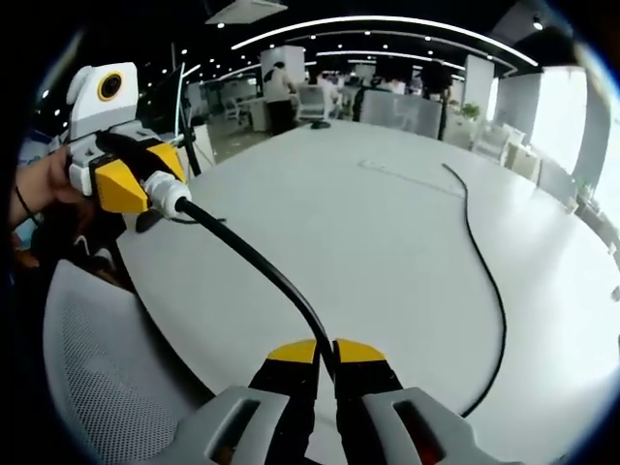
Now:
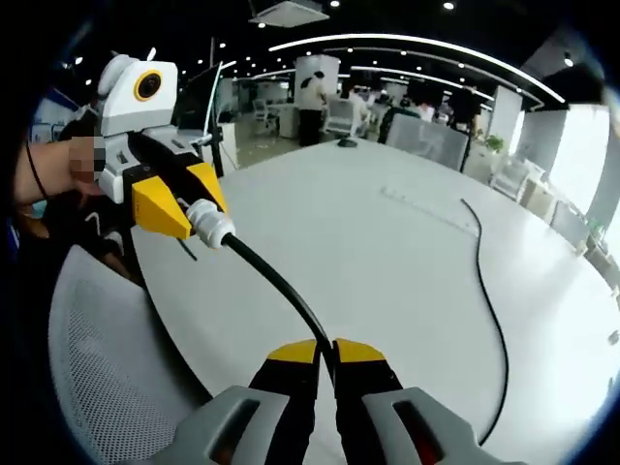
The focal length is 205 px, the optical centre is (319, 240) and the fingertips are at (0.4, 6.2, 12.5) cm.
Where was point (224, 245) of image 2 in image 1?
[180, 212]
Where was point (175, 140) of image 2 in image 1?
[139, 131]
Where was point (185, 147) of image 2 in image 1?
[148, 135]
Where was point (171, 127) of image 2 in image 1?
[136, 122]
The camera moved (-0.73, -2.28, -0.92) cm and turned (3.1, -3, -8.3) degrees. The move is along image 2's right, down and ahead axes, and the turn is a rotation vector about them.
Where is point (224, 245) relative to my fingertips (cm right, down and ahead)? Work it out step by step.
In image 1: (180, 212)
Lens distortion: too large to triangulate
Depth: about 10.4 cm
Right of the camera: about -5.2 cm
Down from the camera: about 0.3 cm
Offset = (right, down, depth) - fingertips = (-5.2, 0.3, 10.4) - (0.4, 6.2, 12.5) = (-5.6, -5.9, -2.1) cm
Between the fingers? no
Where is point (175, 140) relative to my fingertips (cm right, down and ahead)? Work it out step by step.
In image 1: (139, 131)
Lens distortion: too large to triangulate
Depth: about 13.5 cm
Right of the camera: about -13.0 cm
Down from the camera: about -9.0 cm
Offset = (right, down, depth) - fingertips = (-13.0, -9.0, 13.5) - (0.4, 6.2, 12.5) = (-13.4, -15.2, 1.0) cm
Between the fingers? no
